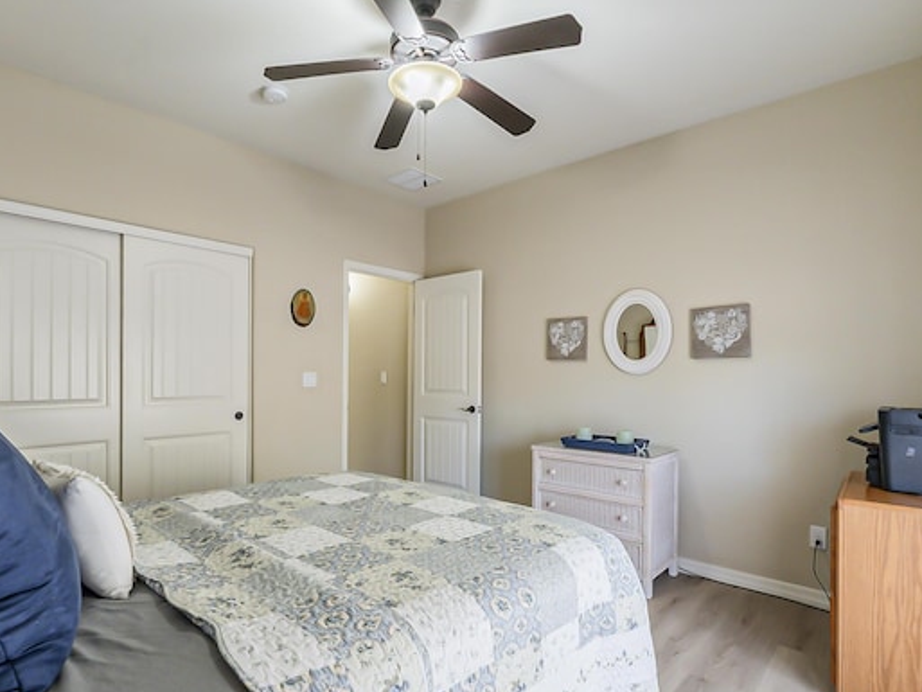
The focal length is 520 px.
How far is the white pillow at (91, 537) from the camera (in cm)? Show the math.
Opposite edges: (64, 465), (121, 600)
Physical size: about 30.8 cm
Size in pixels = sqrt((121 - 64)^2 + (600 - 465)^2) = 147 px
Depth = focal length * physical size / size in pixels = 520 * 30.8 / 147 = 109.0 cm
